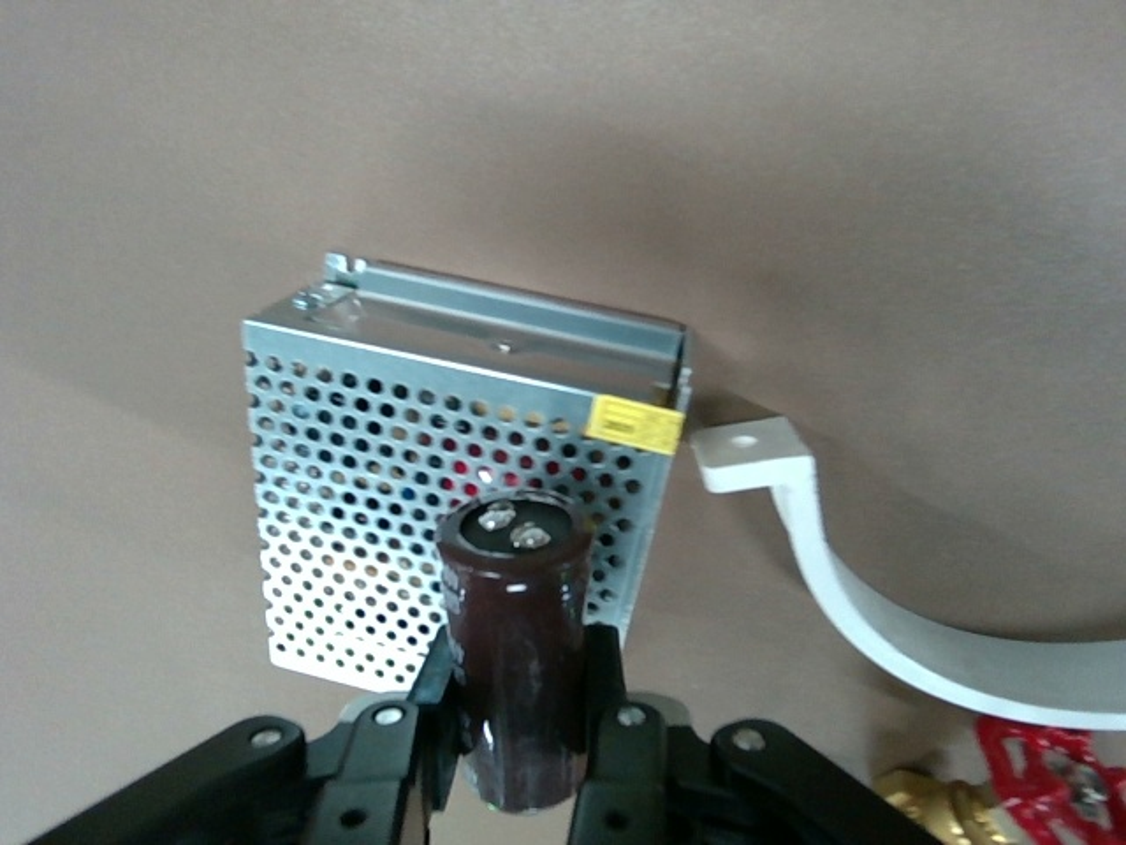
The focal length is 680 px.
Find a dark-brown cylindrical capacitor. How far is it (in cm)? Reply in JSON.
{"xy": [514, 643], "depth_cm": 11.9}
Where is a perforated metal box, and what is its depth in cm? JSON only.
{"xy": [405, 474], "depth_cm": 16.0}
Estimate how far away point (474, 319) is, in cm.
16.4
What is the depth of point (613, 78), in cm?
14.9
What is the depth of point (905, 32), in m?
0.136
